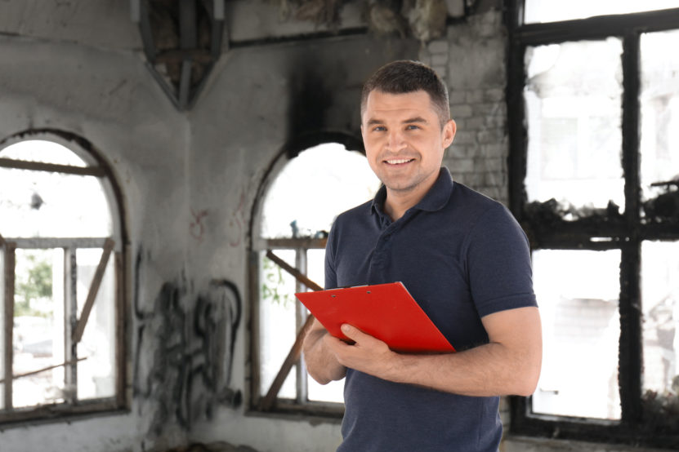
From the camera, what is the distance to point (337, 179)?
23.8 ft

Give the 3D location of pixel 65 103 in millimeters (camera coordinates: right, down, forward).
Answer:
(-2107, -947, 7100)

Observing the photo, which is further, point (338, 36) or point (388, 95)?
point (338, 36)

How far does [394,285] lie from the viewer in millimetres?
1863

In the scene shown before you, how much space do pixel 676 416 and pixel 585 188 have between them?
63.5 inches

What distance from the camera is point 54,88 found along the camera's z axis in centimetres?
705

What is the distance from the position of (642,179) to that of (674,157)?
0.25 m

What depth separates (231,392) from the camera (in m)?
7.59

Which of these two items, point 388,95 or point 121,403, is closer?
point 388,95

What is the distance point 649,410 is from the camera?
598 cm

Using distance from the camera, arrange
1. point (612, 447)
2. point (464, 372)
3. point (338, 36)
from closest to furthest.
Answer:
point (464, 372)
point (612, 447)
point (338, 36)

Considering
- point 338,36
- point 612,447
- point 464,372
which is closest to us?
point 464,372

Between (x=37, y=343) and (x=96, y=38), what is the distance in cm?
244

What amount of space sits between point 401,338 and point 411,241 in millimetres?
230

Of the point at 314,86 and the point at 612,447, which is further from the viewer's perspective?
the point at 314,86

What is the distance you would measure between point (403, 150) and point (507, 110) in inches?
174

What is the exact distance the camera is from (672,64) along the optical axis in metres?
5.96

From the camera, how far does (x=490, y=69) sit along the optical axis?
251 inches

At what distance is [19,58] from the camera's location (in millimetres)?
6874

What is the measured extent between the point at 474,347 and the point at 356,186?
17.0 feet

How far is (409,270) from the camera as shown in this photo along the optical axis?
207cm

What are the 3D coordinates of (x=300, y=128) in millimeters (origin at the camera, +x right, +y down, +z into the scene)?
(-313, -781, 7335)

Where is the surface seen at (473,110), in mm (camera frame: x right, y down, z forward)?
(943, -813, 6425)
